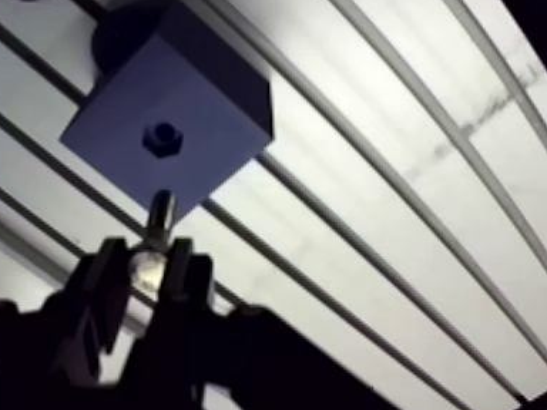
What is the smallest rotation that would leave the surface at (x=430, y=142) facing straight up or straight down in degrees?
~0 deg
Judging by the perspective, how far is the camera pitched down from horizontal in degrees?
~56 deg
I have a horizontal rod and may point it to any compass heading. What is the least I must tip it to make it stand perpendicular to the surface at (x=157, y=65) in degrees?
~89 deg
